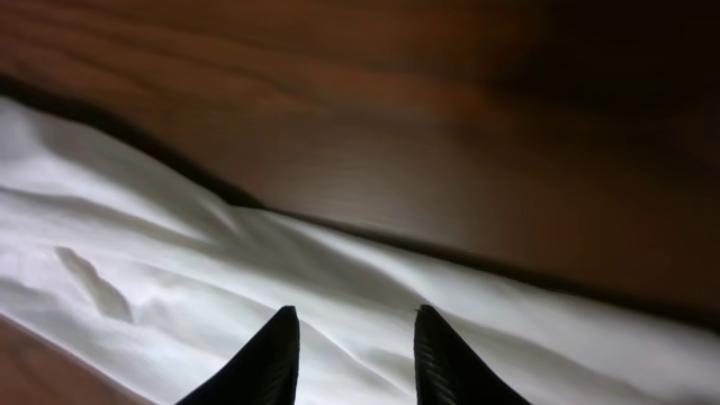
Is the camera more than 30 centimeters away from the surface at x=339, y=276? Write 1 for yes and 0 for no. Answer: 0
Is the camera more than 14 centimeters away from the surface at x=81, y=54? Write 1 for yes and 0 for no. Answer: 1
Is the camera more than 7 centimeters away from the surface at x=384, y=105? Write 1 for yes and 0 for no. Answer: 1
Is the camera more than 9 centimeters away from the surface at x=393, y=332? Write 1 for yes and 0 for no. Answer: 1
Is the camera more than 26 centimeters away from the surface at x=582, y=83? Write 1 for yes and 0 for no. Answer: 0
Is the camera more than 40 centimeters away from the surface at x=42, y=250? Write 1 for yes and 0 for no. Answer: 0
How far does the camera sit from the surface at x=628, y=342? Report lengths in cm. Answer: 15.6 centimeters
What is the true 3D distance from the surface at x=81, y=54 to the surface at x=42, y=250? Report lengths in cm. Answer: 14.0 centimeters
